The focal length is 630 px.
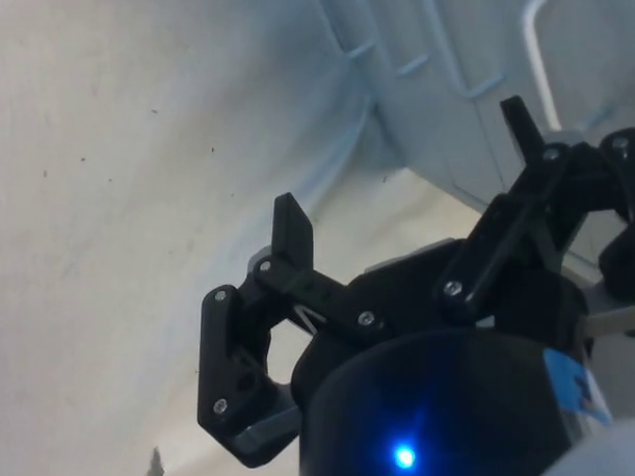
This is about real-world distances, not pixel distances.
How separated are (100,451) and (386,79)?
424 mm

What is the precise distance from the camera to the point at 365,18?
45.0cm

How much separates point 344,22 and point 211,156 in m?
0.149

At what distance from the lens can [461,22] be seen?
0.341 meters

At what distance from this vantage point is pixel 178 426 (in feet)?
2.011

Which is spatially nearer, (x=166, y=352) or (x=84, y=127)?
(x=84, y=127)

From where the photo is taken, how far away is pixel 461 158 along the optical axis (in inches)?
18.23

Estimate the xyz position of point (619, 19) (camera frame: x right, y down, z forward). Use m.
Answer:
(0.110, -0.080, 0.234)

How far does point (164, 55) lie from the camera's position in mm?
477

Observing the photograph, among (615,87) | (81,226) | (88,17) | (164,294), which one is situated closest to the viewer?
(615,87)

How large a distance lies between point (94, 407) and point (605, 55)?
50.1cm

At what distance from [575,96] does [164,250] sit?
0.358m

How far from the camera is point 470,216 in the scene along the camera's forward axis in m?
0.649

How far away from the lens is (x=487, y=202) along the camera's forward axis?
0.472 m

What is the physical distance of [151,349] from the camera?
0.569m

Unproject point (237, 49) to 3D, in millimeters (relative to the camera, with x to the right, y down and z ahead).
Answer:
(-62, -146, 495)

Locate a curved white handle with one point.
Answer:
(535, 54)

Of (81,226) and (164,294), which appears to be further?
(164,294)
